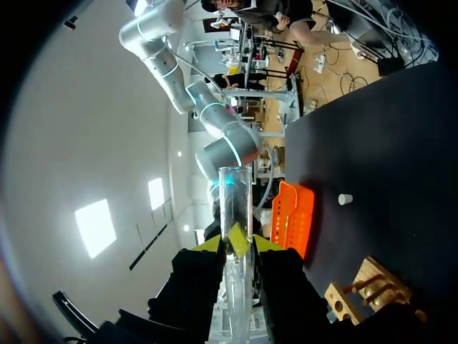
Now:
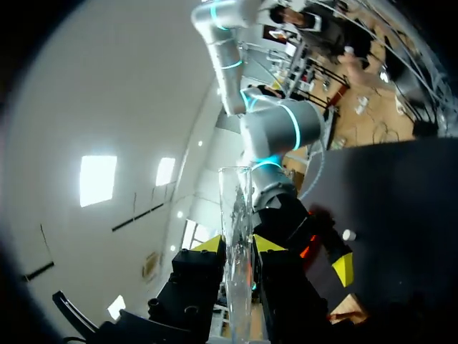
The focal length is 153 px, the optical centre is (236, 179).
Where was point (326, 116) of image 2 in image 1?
[290, 85]
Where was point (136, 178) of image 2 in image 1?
[132, 210]
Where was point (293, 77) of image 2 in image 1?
[245, 60]
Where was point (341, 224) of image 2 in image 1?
[333, 190]
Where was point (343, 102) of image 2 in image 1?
[302, 66]
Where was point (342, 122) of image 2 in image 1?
[306, 85]
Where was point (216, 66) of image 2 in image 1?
[157, 77]
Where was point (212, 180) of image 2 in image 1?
[202, 184]
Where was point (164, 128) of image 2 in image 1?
[140, 153]
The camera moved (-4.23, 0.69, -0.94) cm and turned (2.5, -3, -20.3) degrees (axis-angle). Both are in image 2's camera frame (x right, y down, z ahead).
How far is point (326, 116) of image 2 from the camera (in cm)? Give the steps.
In image 1: (290, 85)
Lens distortion: too large to triangulate
Depth by eye ≈ 182.9 cm
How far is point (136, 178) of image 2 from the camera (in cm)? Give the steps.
In image 1: (132, 210)
Lens distortion: too large to triangulate
Depth by eye ≈ 213.1 cm
